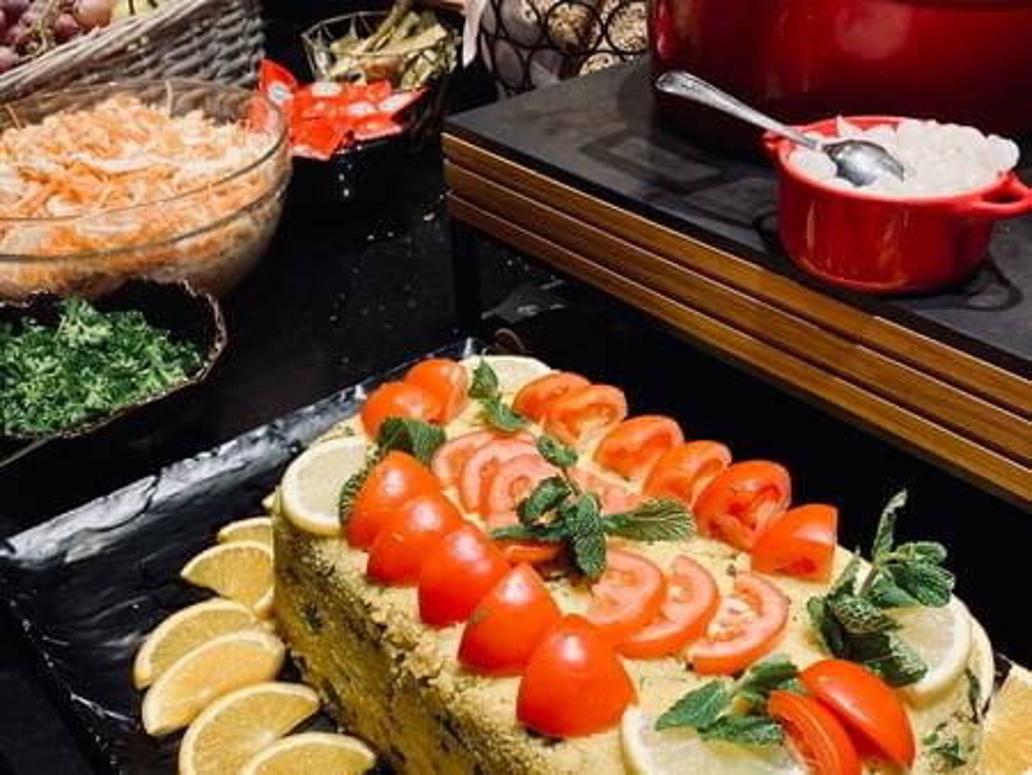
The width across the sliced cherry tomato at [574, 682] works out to 4.4 centimeters.
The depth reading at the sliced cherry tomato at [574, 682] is 75.2 centimeters.
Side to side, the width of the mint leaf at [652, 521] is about 1.9 centimeters.
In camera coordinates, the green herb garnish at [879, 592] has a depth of 77.7 centimeters.
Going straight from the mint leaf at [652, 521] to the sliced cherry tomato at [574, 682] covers 10.8 centimeters.
